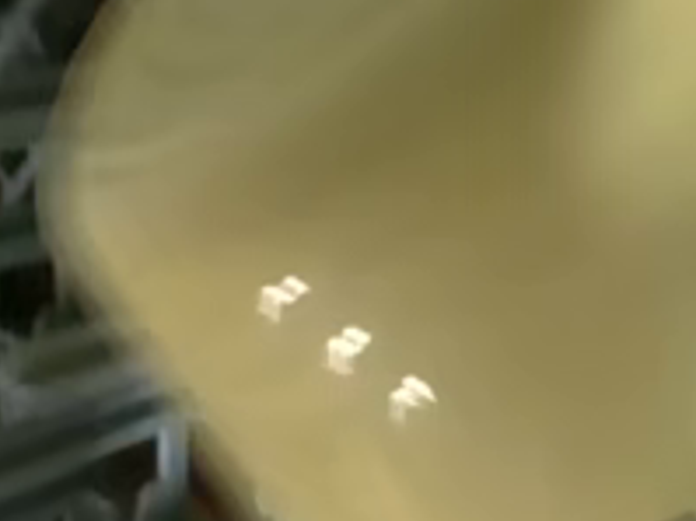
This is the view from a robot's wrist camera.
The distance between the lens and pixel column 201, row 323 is 15 centimeters.
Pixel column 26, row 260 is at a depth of 30 centimeters.
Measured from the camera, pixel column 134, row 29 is 14 centimeters away.
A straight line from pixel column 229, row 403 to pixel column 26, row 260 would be 17 centimeters long.
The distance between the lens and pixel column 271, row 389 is 15 centimeters.
